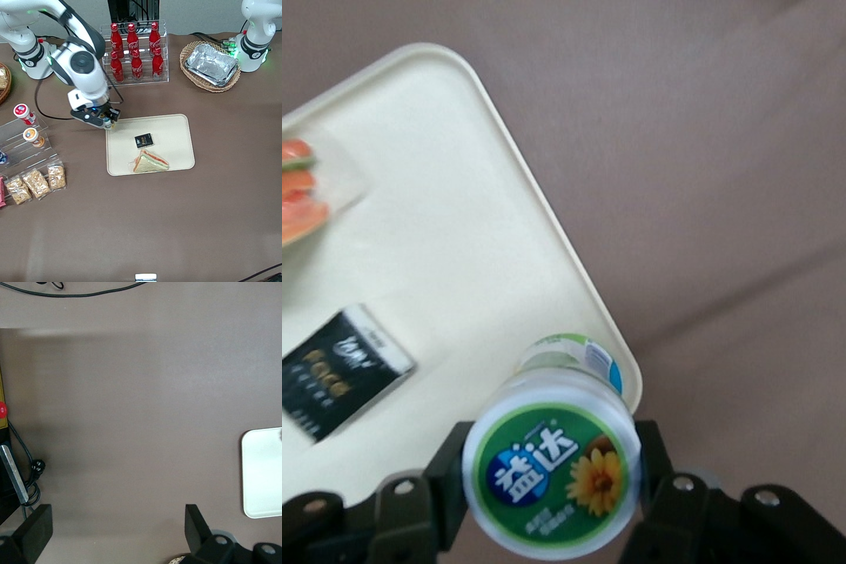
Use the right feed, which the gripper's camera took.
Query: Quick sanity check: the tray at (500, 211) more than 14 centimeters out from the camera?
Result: yes
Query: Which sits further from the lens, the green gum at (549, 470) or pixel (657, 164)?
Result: pixel (657, 164)
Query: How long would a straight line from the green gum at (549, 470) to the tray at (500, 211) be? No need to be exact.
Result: 19 centimeters
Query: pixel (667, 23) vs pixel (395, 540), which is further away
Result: pixel (667, 23)
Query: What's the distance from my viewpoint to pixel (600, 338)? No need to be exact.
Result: 29 centimeters
